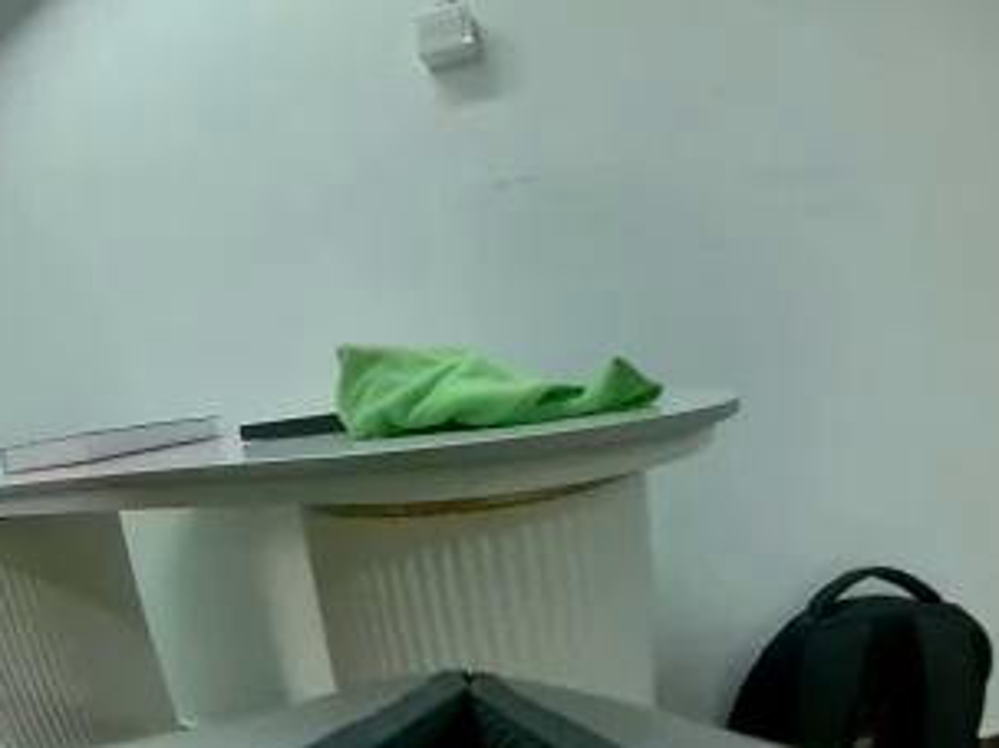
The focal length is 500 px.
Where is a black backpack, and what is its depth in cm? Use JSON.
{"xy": [865, 677], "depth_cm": 41.1}
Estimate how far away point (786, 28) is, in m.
0.520
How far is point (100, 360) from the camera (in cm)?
89.3
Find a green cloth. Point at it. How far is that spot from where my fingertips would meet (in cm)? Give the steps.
Where the fingertips would meet: at (439, 676), depth ≈ 10.7 cm
Green cloth: at (479, 387), depth ≈ 24.4 cm
Forward = object depth - fingertip depth = 24.4 - 10.7 = 13.7 cm
Right of the fingertips ≈ 1.2 cm
Down from the fingertips ≈ -8.0 cm
Distance = √(forward² + right² + down²) = √(13.7² + 1.2² + (-8.0)²) = 15.9 cm
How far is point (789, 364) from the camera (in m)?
0.591
